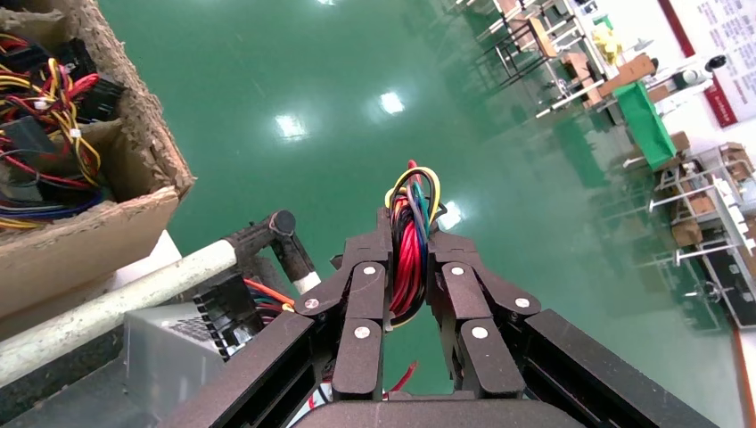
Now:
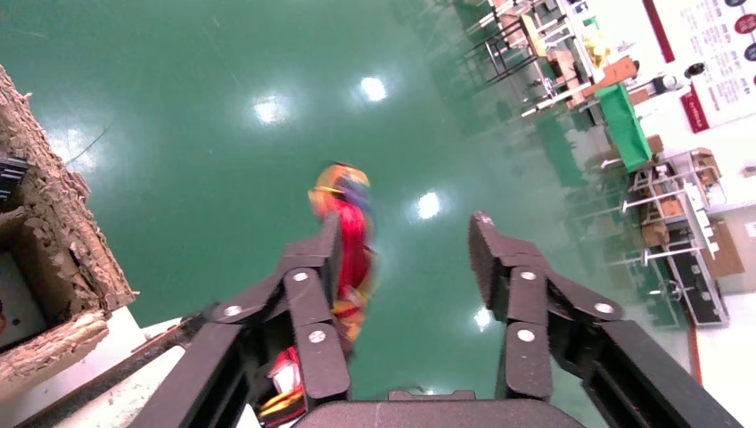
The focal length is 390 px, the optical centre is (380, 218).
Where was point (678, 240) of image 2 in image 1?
[713, 239]
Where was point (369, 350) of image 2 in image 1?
[392, 341]
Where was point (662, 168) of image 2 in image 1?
[690, 165]
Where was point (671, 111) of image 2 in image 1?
[695, 107]
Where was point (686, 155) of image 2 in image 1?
[715, 151]
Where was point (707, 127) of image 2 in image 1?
[735, 121]
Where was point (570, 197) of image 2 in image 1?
[594, 199]
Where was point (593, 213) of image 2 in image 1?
[619, 214]
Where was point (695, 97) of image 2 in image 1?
[720, 91]
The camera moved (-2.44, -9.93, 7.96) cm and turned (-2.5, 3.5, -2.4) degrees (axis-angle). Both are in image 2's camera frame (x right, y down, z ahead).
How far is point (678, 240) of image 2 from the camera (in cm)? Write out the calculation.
Same point in image 1: (713, 239)
Lens distortion: small
Without the rotation = (713, 239) rotated by (2.5, -3.5, 2.4) degrees = (672, 234)
Shift in x = 672 − 678 = -6 px, too small to triangulate
Depth ≈ 603.6 cm
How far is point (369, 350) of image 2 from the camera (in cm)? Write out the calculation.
Same point in image 1: (392, 341)
Lens distortion: small
Without the rotation = (392, 341) rotated by (2.5, -3.5, 2.4) degrees = (363, 322)
Shift in y = 322 − 350 = -28 px
Pixels from centre = 322 − 218 = 104 px
Depth = (focal length × move down − pixels from centre × move ahead) / shift = (390 × (-9.93) − 104 × 7.96) / (-28) = (-3872.7 − 827.84) / (-28) = -4700.54 / (-28) = 167.9 cm
